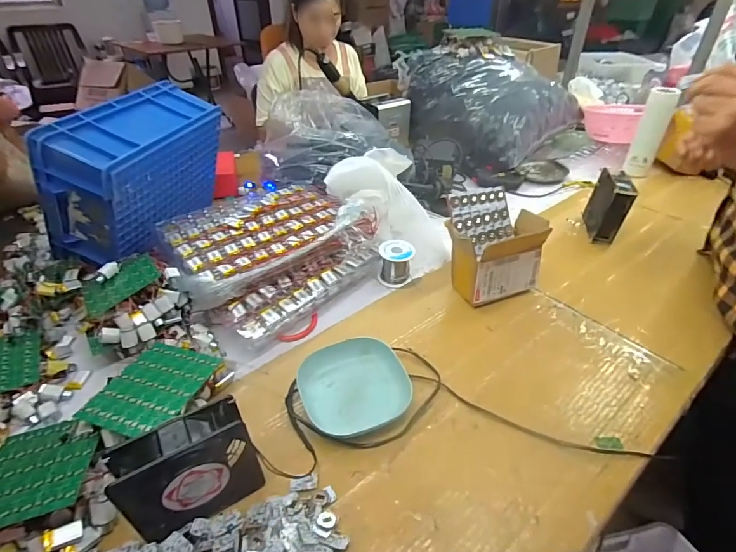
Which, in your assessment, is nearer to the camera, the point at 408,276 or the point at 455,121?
the point at 408,276

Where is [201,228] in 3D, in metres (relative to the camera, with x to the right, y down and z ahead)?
(-0.298, -0.086, 0.732)

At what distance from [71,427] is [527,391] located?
1.850 ft

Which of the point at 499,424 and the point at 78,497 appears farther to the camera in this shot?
the point at 499,424

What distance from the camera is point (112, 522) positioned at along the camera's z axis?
0.417 metres

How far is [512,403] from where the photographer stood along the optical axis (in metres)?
0.544

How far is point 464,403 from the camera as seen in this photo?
541 millimetres

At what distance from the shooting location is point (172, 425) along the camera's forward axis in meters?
0.377

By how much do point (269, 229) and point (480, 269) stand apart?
367mm

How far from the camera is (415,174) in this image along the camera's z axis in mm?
1015

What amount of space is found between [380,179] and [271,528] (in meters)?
0.574

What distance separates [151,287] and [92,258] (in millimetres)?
213

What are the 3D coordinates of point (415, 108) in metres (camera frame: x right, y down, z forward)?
(0.150, -0.530, 1.296)

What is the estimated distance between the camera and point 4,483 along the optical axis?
40.7 centimetres

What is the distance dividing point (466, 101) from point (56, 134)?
0.968m

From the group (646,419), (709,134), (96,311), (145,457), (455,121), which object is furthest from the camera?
(455,121)

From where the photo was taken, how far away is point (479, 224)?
70.9 centimetres

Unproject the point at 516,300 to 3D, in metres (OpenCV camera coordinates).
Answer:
(0.256, 0.042, 0.706)

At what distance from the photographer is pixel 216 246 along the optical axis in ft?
2.226

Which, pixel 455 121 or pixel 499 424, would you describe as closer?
pixel 499 424

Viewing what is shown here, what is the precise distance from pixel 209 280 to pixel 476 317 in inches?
16.62

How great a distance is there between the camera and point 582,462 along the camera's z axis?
0.467m

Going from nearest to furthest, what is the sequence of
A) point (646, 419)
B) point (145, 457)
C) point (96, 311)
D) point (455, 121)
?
point (145, 457)
point (646, 419)
point (96, 311)
point (455, 121)
